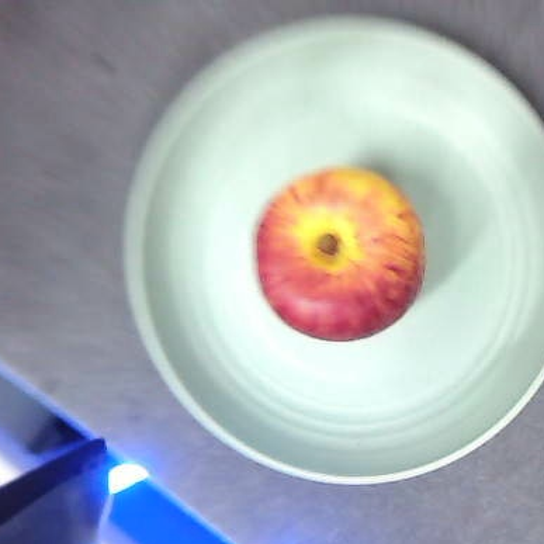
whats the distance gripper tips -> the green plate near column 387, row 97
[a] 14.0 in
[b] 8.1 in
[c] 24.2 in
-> b
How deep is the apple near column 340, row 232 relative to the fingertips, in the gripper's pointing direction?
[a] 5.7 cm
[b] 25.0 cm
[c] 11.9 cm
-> c
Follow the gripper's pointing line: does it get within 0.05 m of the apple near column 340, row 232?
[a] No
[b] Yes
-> b
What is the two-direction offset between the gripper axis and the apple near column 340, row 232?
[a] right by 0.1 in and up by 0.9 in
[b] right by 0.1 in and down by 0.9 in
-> a
